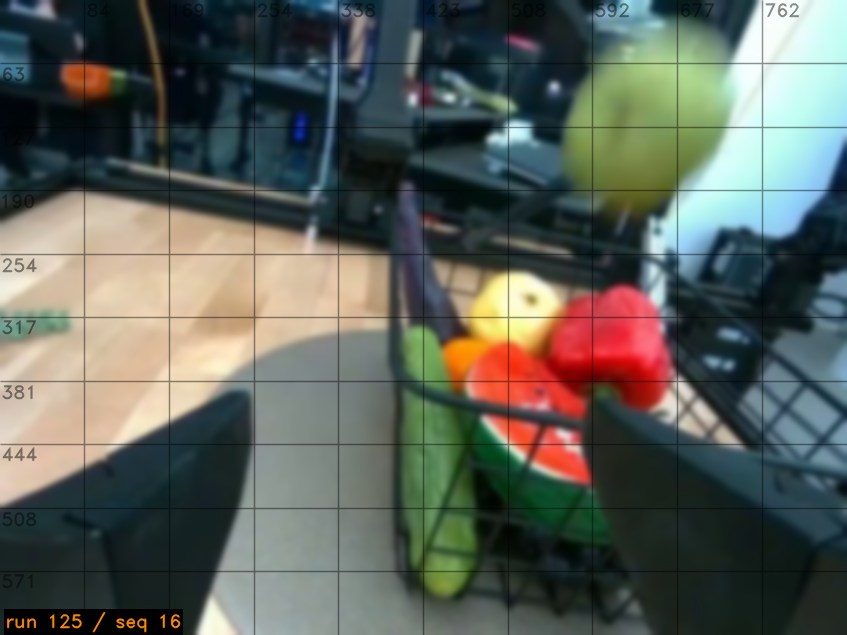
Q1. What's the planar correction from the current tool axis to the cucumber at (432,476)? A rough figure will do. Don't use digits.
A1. Twenty-three millimetres to the right, one hundred twenty-two millimetres down.

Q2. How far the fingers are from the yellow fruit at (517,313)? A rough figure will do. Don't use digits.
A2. Three hundred thirty-two millimetres.

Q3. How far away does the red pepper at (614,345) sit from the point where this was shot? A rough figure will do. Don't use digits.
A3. Three hundred seventy-three millimetres.

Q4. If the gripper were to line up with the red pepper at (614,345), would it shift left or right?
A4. Right.

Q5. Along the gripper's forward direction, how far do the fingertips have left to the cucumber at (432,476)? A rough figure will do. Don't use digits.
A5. One hundred fifty-six millimetres.

